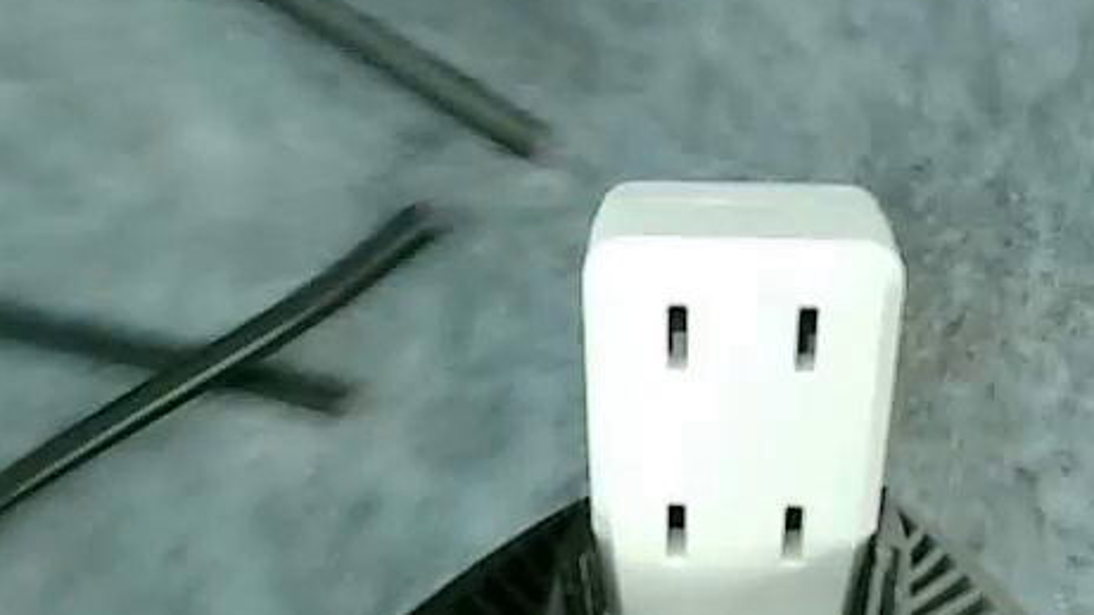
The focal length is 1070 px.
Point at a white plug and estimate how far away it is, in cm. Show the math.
Position in the image: (741, 305)
Edges: (589, 426), (886, 426)
Apparent size = 886 - 589 = 297 px
Physical size: about 3.1 cm
Depth = focal length * physical size / apparent size = 1070 * 3.1 / 297 = 11.2 cm
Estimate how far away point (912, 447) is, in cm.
16.6
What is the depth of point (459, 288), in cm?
14.7
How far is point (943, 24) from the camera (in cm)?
13.5
